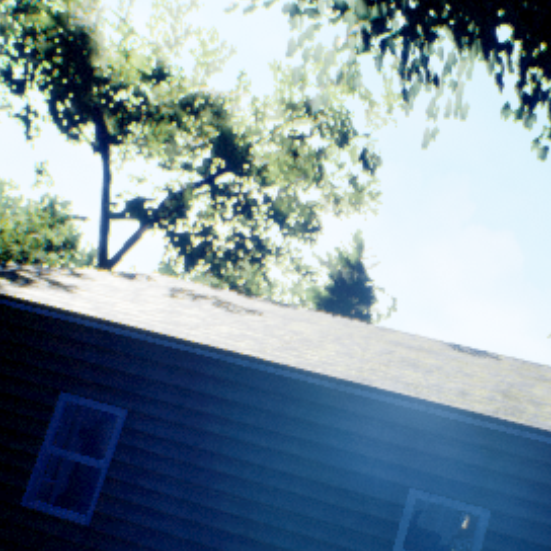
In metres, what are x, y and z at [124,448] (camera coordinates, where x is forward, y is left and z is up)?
(8.98, 1.98, -2.35)

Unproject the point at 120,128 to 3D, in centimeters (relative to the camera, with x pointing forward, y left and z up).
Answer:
(2877, 569, 536)

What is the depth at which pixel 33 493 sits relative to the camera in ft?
30.2

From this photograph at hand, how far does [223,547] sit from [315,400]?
2199mm

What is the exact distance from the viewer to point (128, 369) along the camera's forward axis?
30.8ft

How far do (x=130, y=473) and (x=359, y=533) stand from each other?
10.5 feet

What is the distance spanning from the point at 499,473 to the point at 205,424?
12.8ft

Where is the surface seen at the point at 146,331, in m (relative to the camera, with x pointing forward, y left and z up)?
(7.95, 1.43, -0.70)

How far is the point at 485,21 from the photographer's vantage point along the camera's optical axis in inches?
286

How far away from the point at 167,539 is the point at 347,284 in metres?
28.0

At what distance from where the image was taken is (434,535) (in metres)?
16.2

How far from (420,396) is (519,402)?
63.6 inches

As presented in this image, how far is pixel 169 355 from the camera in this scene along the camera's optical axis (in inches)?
365

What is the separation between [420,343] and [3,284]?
22.3 ft

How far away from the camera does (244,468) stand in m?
8.33

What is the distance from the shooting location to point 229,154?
27992mm

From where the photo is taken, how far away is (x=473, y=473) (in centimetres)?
735

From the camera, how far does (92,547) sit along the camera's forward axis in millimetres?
8607
